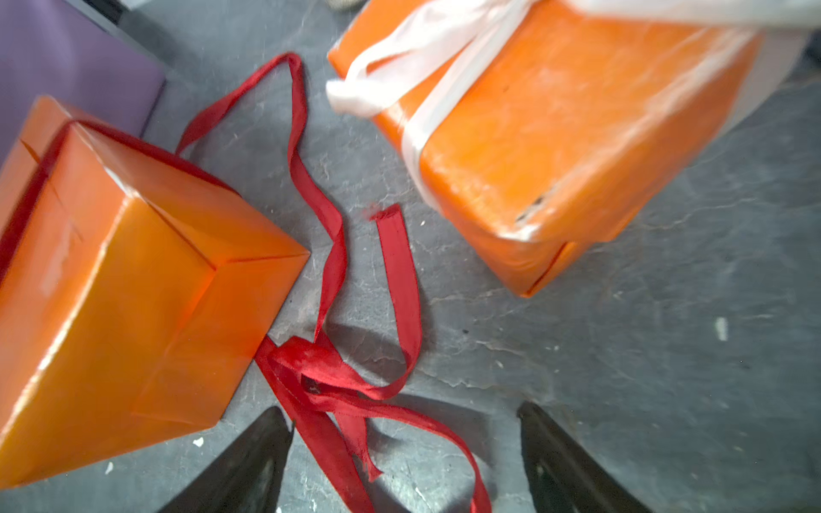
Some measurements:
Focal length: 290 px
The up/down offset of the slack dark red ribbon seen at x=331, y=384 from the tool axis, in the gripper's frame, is 4.8cm down.
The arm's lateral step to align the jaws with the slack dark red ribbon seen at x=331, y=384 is 4.2cm left.
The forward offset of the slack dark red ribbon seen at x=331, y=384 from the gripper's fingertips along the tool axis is 5.5cm.
